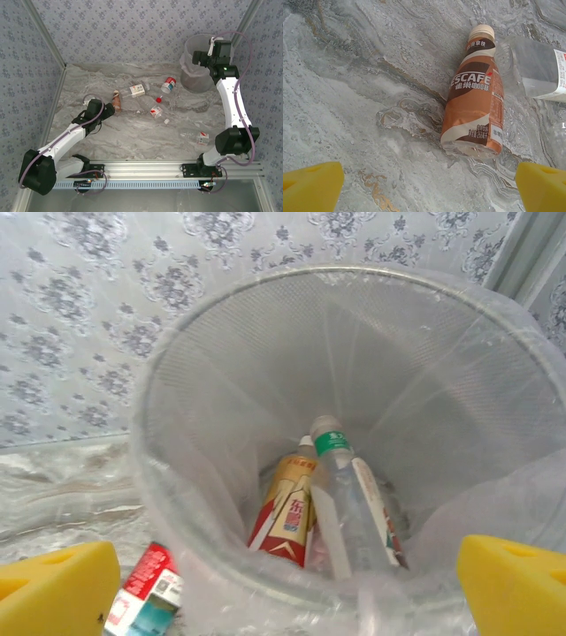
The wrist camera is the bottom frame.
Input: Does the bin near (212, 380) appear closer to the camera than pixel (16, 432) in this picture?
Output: yes
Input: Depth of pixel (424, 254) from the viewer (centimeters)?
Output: 36.5 centimeters
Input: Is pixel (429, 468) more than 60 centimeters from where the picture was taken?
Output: no
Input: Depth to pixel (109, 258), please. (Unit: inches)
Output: 13.0 inches
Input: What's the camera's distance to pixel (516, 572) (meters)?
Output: 0.072 meters
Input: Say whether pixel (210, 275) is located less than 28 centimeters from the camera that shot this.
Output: no
